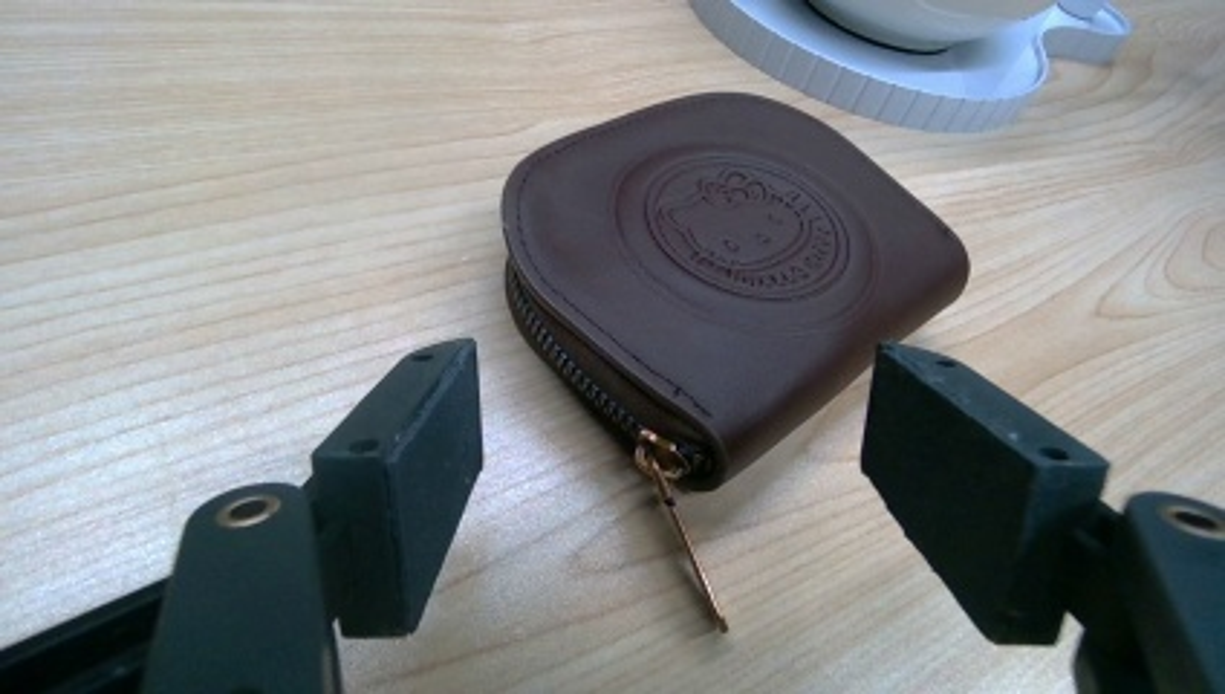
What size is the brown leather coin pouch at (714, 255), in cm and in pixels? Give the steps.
Physical span ≈ 8.4 cm
Edge pixels: (606, 123), (831, 398)
Span in the image = √((831 - 606)² + (398 - 123)²) = 355 px
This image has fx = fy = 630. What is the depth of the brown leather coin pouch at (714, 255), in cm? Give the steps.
Distance from the camera = focal length × physical span / span in the image = 630 × 8.4 / 355 = 14.9 cm
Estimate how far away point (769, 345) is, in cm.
12.7
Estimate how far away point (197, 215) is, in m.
0.149
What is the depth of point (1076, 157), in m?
0.264
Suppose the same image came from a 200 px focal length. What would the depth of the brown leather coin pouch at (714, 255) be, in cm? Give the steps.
Distance from the camera = focal length × physical span / span in the image = 200 × 8.4 / 355 = 4.7 cm
